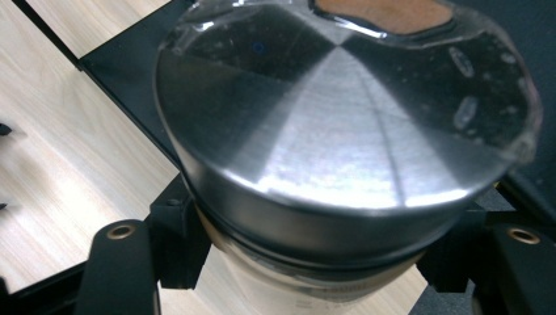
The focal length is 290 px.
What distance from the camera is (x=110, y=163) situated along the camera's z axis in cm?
43.0

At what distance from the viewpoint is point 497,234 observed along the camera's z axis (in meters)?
0.07

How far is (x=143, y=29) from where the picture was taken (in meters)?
0.47

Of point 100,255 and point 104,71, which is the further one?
point 104,71

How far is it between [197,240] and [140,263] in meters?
0.02

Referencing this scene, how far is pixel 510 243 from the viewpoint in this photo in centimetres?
6.4

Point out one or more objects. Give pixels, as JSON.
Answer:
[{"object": "clear glass jar", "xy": [295, 289]}, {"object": "brushed metal lid", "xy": [341, 124]}]

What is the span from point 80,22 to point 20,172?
10.02 inches

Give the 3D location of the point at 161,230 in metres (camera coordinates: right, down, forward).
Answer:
(-0.031, 0.019, 0.075)

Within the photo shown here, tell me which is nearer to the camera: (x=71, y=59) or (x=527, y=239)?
(x=527, y=239)

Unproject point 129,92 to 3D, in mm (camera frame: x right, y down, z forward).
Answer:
(-231, -101, 441)

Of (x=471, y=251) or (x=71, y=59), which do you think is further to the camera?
(x=71, y=59)

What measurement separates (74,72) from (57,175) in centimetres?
16.4

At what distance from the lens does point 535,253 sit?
0.06 meters

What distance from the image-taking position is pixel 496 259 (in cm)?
6.4

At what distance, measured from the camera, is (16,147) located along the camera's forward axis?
407 mm

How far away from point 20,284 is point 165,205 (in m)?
0.46

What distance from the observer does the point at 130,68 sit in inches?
17.76
